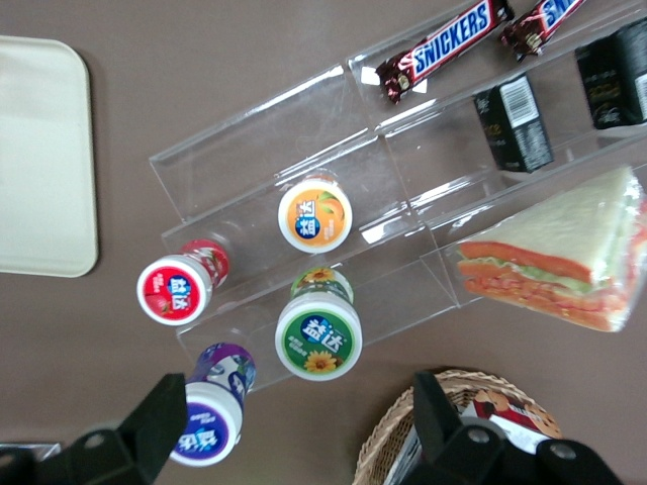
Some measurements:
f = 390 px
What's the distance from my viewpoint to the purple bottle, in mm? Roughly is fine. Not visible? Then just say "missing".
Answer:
255
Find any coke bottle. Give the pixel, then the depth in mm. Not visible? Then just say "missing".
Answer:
missing
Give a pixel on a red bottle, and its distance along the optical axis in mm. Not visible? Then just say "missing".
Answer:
(182,284), 302 millimeters
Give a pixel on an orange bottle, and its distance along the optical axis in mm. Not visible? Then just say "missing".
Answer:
(315,214), 288 millimeters
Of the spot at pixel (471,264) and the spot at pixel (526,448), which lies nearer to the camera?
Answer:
spot at pixel (471,264)
